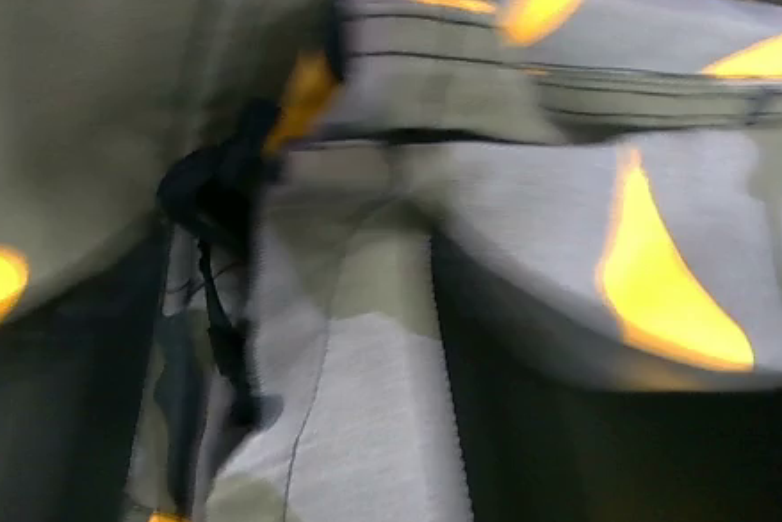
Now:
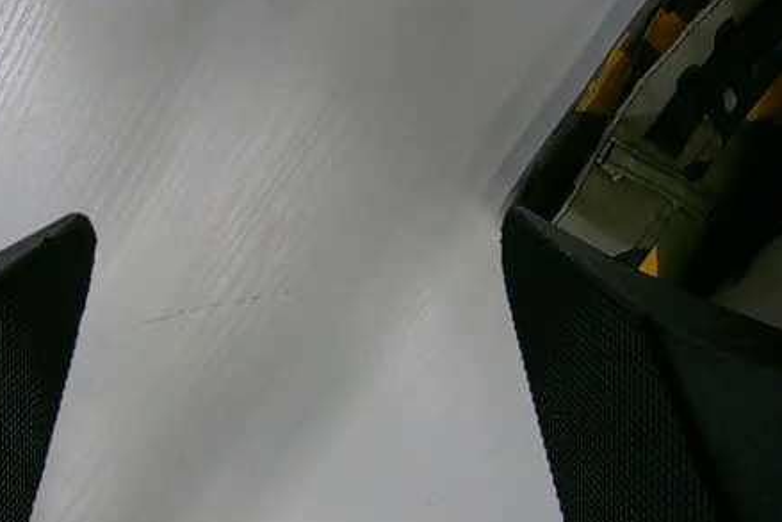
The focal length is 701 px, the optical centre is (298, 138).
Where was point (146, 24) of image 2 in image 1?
out of view
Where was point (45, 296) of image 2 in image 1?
on the gripper
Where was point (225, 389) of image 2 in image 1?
out of view
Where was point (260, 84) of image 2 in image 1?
out of view
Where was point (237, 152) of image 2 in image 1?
out of view
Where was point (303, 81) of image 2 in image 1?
out of view
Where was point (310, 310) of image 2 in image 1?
out of view
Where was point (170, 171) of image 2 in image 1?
out of view
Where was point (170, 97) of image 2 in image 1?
out of view
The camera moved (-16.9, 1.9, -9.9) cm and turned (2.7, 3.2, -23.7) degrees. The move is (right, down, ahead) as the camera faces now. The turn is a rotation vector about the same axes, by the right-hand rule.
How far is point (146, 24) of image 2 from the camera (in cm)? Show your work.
In image 1: out of view, so can't triangulate
Depth by eye: about 23.0 cm
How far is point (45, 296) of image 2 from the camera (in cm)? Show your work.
In image 1: it moves with the camera, so can't triangulate
Depth by eye: about 12.1 cm
